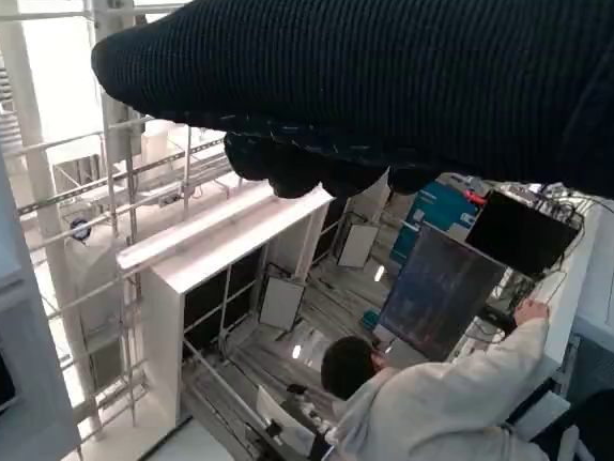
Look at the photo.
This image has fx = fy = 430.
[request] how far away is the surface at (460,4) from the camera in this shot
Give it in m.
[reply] 0.059 metres
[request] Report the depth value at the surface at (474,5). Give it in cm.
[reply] 5.8 centimetres
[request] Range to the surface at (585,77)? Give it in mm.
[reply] 53 millimetres
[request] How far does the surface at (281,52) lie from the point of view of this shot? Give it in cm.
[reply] 6.9 centimetres
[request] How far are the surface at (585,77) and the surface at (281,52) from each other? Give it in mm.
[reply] 42 millimetres
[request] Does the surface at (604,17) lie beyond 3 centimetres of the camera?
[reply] Yes
